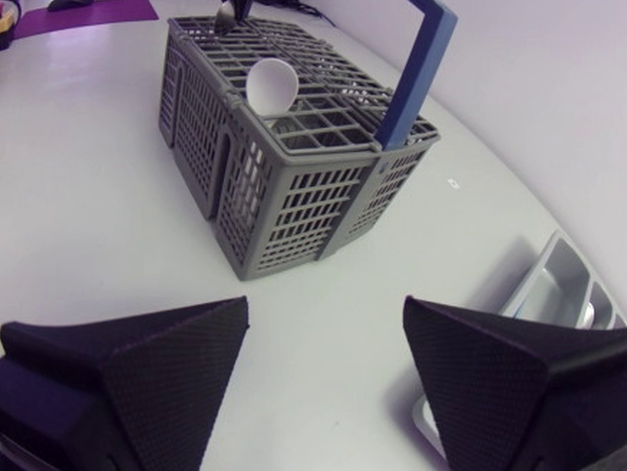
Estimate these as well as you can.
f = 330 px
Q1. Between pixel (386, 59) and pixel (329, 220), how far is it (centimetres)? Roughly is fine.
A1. Straight line: 75 centimetres.

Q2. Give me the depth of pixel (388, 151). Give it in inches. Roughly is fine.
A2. It's roughly 7 inches from the lens.

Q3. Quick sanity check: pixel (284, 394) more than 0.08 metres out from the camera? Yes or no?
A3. Yes.

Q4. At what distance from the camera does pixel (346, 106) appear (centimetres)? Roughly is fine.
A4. 19 centimetres or so.

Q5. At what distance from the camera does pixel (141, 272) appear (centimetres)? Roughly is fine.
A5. 21 centimetres from the camera.

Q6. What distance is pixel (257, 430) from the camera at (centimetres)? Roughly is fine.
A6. The camera is 17 centimetres from pixel (257, 430).

